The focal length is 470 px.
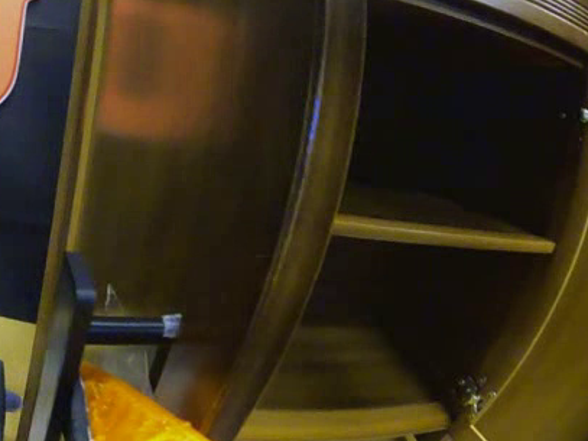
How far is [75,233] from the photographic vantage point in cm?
33.2

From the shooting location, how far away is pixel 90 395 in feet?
0.368

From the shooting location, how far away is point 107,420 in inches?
4.07

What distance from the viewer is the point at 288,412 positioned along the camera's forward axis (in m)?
0.497

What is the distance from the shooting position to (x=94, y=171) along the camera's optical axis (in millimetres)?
300

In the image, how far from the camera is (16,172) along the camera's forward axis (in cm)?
62.0

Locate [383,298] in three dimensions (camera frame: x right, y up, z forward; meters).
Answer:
(0.176, -0.158, 0.839)

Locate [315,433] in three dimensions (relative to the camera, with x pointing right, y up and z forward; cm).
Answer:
(5.5, -25.8, 47.4)

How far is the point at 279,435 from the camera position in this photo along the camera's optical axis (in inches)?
17.85

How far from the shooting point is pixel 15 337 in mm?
627

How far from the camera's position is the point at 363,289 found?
831 mm

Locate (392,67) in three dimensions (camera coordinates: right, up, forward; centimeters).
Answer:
(17.7, 25.2, 69.9)
